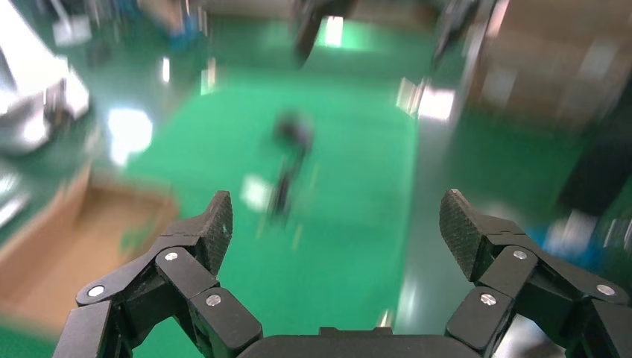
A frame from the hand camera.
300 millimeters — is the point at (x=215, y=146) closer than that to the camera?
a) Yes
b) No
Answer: b)
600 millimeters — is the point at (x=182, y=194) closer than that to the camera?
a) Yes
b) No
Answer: a)
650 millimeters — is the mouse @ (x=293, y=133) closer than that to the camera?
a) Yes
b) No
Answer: a)
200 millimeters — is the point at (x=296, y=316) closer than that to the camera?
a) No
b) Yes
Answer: a)
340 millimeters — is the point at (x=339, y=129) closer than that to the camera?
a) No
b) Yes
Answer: a)
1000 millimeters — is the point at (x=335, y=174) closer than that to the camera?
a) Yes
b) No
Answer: a)
